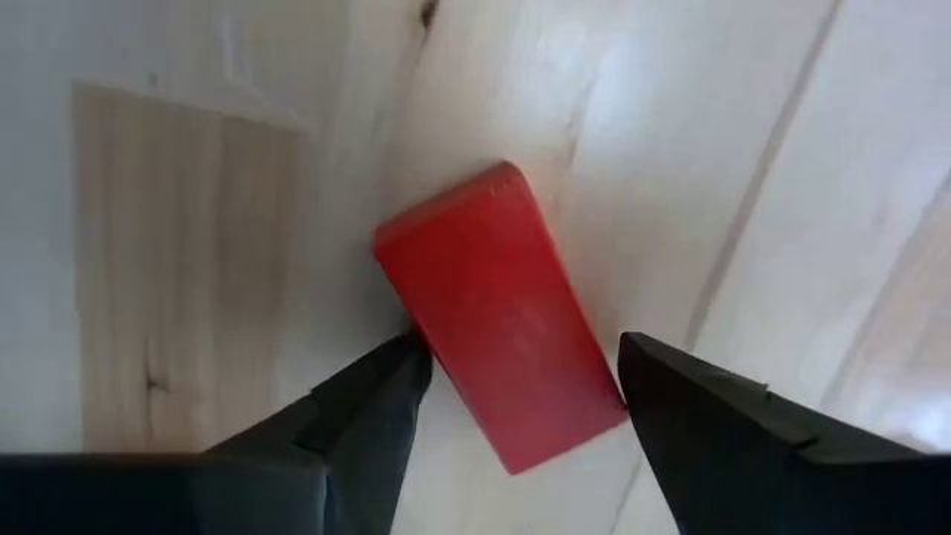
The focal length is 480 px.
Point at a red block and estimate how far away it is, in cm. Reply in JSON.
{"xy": [467, 254], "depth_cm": 8.9}
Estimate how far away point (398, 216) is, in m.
0.095
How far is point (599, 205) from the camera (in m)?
0.101
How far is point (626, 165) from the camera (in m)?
0.099
